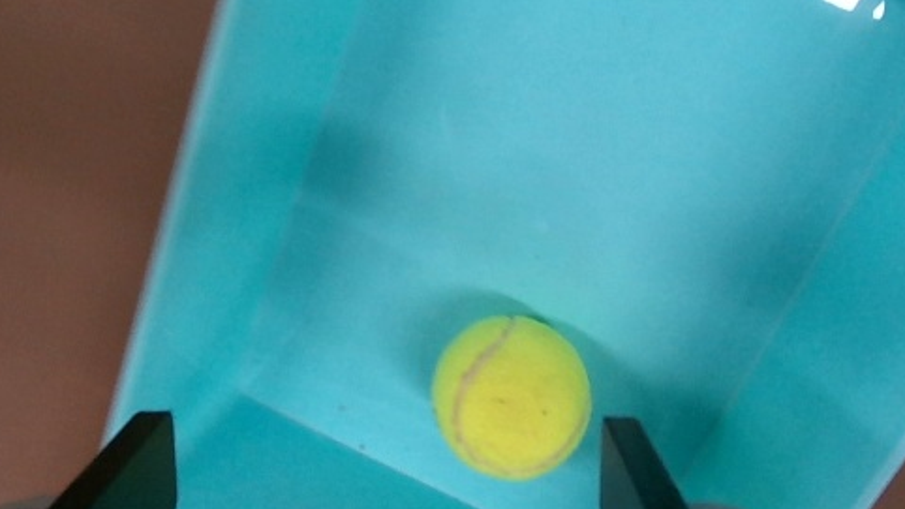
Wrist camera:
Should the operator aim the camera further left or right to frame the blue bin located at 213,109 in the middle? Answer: left
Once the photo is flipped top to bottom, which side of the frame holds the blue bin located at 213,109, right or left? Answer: left
